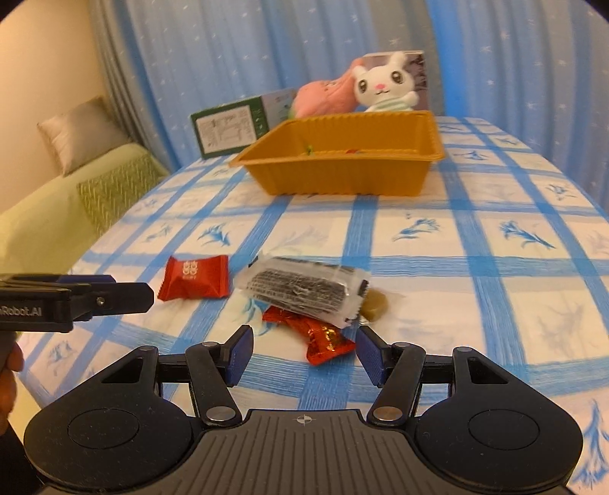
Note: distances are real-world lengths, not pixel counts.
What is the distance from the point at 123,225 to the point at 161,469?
21.28 inches

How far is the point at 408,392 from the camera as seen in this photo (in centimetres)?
6.5

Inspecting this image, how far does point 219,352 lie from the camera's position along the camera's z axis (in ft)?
0.305

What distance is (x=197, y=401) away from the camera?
0.197ft

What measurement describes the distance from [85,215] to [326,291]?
138.4cm

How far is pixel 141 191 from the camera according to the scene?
1.157 m

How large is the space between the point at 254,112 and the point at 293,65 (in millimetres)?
428

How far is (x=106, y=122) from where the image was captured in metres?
1.170

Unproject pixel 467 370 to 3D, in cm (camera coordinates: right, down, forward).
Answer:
(4.8, 3.2, 6.9)

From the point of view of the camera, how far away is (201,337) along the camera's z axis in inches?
8.66

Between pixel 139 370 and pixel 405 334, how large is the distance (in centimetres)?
16.6

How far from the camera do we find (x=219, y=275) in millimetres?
262

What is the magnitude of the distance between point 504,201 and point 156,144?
1.609 meters

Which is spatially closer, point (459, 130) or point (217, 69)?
point (459, 130)

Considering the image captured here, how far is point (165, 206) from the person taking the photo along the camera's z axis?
0.480 meters

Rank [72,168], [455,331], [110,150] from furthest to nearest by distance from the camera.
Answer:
[110,150] > [72,168] > [455,331]

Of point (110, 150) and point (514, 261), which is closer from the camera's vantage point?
point (514, 261)

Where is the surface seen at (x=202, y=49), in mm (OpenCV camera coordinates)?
(-423, -895, 886)

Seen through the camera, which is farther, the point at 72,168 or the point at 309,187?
the point at 72,168

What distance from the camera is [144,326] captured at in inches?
9.53

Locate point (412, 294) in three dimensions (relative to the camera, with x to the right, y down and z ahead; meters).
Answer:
(0.086, 0.025, 0.212)

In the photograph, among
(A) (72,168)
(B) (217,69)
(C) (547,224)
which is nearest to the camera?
(C) (547,224)

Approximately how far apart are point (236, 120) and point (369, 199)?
1.433ft
